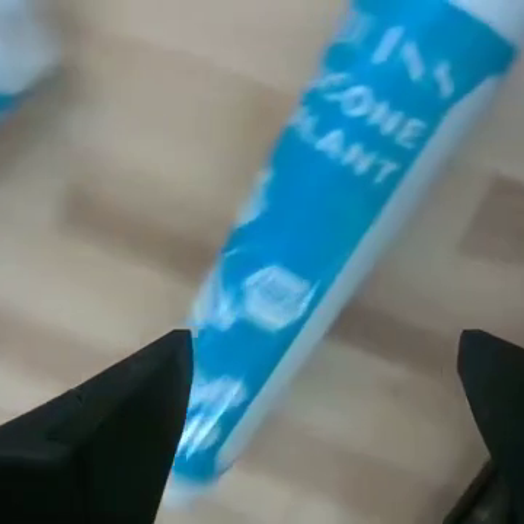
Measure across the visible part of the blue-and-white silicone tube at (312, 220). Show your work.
True span ≈ 4.2 cm
Opposite edges: (260, 187), (376, 260)
Apparent span = √((376 - 260)² + (260 - 187)²) = 137 px
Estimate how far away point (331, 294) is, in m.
0.147
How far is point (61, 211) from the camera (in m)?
0.204
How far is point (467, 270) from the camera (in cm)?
17.8
